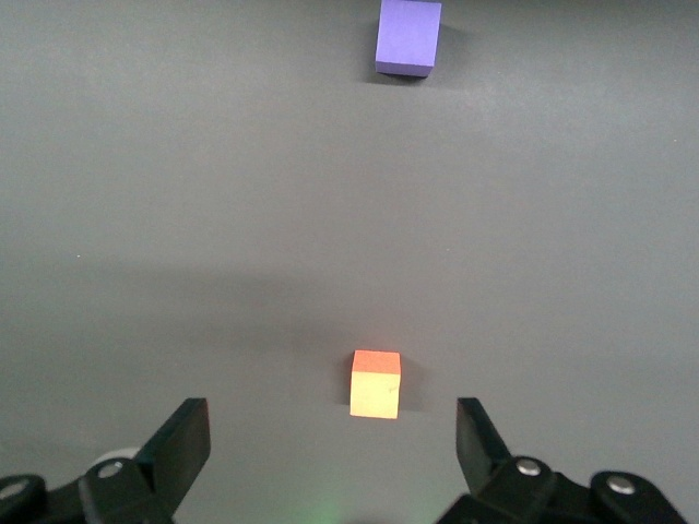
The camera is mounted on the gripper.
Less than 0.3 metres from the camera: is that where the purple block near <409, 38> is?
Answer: No.
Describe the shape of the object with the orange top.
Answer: Box-shaped, like a cube
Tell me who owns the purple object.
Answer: I can't tell who owns it from the photo.
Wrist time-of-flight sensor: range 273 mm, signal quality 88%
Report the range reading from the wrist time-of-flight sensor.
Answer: The wrist time-of-flight sensor reads a range of 273 mm.
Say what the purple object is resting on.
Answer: A plain grey surface
